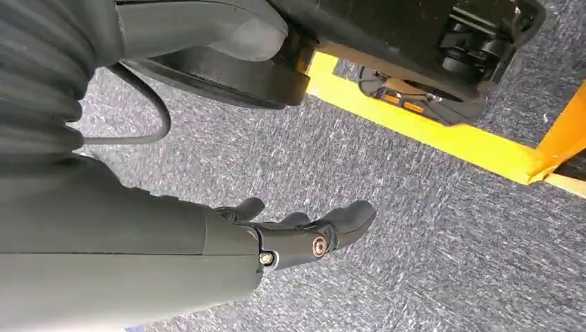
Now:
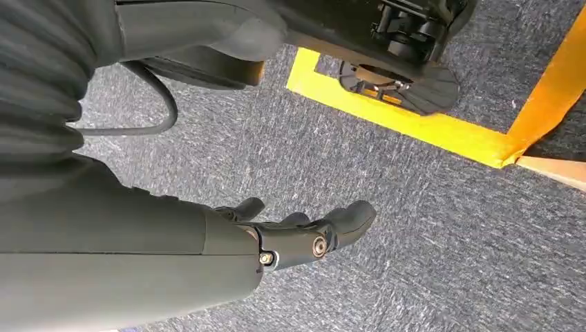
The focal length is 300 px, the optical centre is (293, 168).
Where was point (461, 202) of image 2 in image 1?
[483, 217]
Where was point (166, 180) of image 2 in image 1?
[174, 178]
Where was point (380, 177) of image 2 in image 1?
[397, 187]
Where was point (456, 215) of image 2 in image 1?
[476, 231]
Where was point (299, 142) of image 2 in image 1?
[313, 146]
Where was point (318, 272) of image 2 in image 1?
[328, 280]
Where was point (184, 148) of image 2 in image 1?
[194, 146]
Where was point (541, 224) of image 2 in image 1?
[569, 245]
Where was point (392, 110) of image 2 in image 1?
[414, 118]
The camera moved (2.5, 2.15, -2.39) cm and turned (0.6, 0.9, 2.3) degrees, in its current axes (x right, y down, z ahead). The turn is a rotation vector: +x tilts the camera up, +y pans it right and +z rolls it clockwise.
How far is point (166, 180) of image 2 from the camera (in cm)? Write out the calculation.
Match in image 1: (174, 178)
Lens distortion: small
Corrected for the turn = (174, 178) rotated by (-0.6, -0.9, -2.3) degrees = (169, 186)
Shift in y = 186 - 180 = 6 px, too small to triangulate
Depth by eye: about 116.9 cm
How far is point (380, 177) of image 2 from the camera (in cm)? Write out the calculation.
Match in image 1: (397, 187)
Lens distortion: small
Corrected for the turn = (397, 187) rotated by (-0.6, -0.9, -2.3) degrees = (393, 186)
Shift in x = 393 - 380 = 13 px
Pixels from centre = 393 - 293 = 100 px
Depth = (focal length * move right - pixels from centre * move ahead) / shift = (300 * 2.5 - 100 * (-2.39)) / 13 = (750 - (-239)) / 13 = 989 / 13 = 76.1 cm
